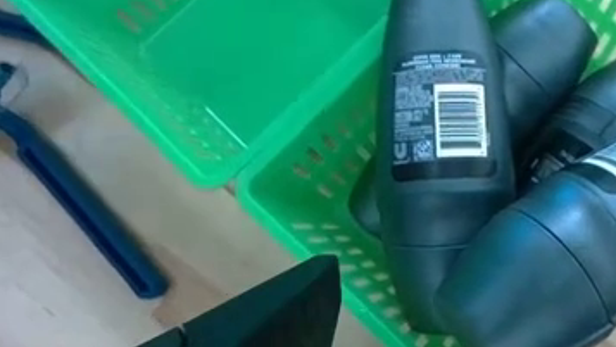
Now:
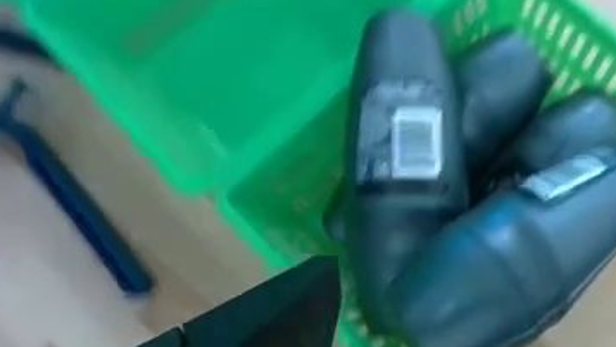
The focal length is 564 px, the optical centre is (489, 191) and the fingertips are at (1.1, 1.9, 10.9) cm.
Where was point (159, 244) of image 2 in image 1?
[174, 241]
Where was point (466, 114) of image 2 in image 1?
[507, 87]
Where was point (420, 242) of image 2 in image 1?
[468, 231]
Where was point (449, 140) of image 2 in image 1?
[494, 117]
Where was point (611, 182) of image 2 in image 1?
out of view
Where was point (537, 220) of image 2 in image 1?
[606, 204]
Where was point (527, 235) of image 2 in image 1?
[596, 222]
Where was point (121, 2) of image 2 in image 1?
out of view
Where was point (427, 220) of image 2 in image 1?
[474, 206]
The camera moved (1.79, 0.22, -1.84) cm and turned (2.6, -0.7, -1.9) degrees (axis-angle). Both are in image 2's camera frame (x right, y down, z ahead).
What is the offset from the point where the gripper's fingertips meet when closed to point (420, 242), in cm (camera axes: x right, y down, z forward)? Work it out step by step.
In image 1: (468, 231)
Lens distortion: small
With the camera's turn undone = (468, 231) rotated by (-2.6, 0.7, 1.9) degrees = (473, 256)
Disparity in x = 473 - 420 = 53 px
Pixels from centre = 473 - 489 = -16 px
Depth = (focal length * move right - pixels from centre * move ahead) / disparity = (564 * 1.79 - (-16) * (-1.84)) / 53 = (1009.56 - 29.44) / 53 = 980.12 / 53 = 18.5 cm
Right of the camera = (x - centre x) * depth / focal length = (420 - 489) * 18.5 / 564 = -2.3 cm
Down from the camera = (y - centre y) * depth / focal length = (242 - 191) * 18.5 / 564 = 1.7 cm
From the fingertips = (right, down, depth) - fingertips = (-2.3, 1.7, 18.5) - (1.1, 1.9, 10.9) = (-3.4, -0.2, 7.6) cm
Between the fingers? no
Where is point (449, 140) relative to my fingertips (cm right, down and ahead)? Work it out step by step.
In image 1: (494, 117)
Lens distortion: small
With the camera's turn undone = (494, 117) rotated by (-2.6, 0.7, 1.9) degrees = (503, 143)
Disparity in x = 503 - 449 = 54 px
Pixels from centre = 503 - 489 = 14 px
Depth = (focal length * move right - pixels from centre * move ahead) / disparity = (564 * 1.79 - 14 * (-1.84)) / 54 = (1009.56 - (-25.76)) / 54 = 1035.32 / 54 = 19.2 cm
Right of the camera = (x - centre x) * depth / focal length = (449 - 489) * 19.2 / 564 = -1.4 cm
Down from the camera = (y - centre y) * depth / focal length = (140 - 191) * 19.2 / 564 = -1.7 cm
From the fingertips = (right, down, depth) - fingertips = (-1.4, -1.7, 19.2) - (1.1, 1.9, 10.9) = (-2.5, -3.6, 8.3) cm
Between the fingers? no
